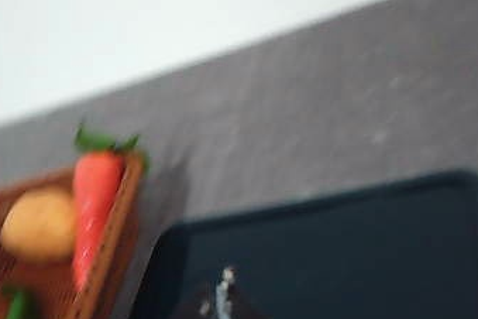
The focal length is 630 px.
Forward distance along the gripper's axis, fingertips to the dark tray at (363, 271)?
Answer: Approx. 253 mm
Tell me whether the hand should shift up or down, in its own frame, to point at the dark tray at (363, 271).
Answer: Down
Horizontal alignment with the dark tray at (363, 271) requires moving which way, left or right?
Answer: Right
